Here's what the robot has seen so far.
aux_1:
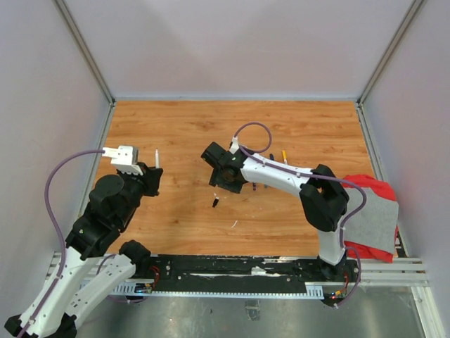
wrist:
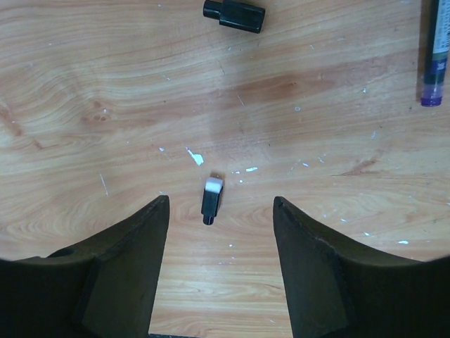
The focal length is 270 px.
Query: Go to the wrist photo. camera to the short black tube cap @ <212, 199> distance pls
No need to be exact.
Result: approx. 0.21 m
